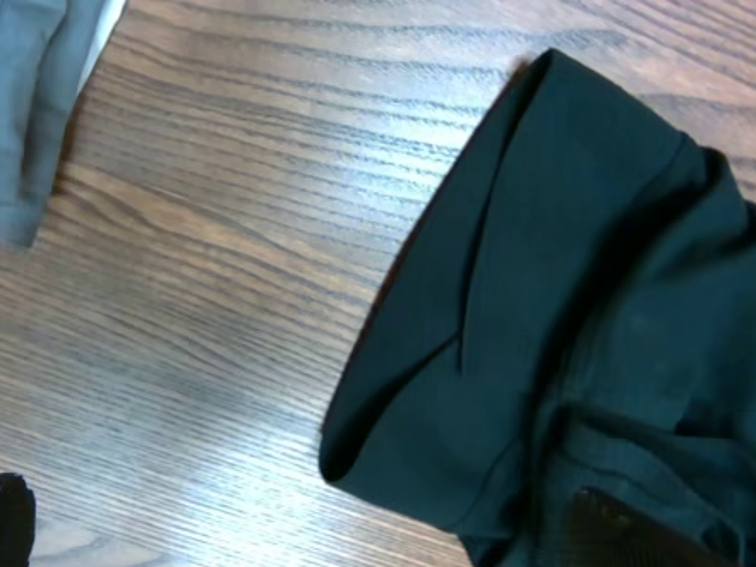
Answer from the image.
[request] Should the hand be moved left or right to match up with the fabric located at (600, 350)?
[reply] right
[request] Tell me how much farther the gripper must advance to line up with the fabric located at (600, 350). I need it in mm. Digits only.
[reply] 129
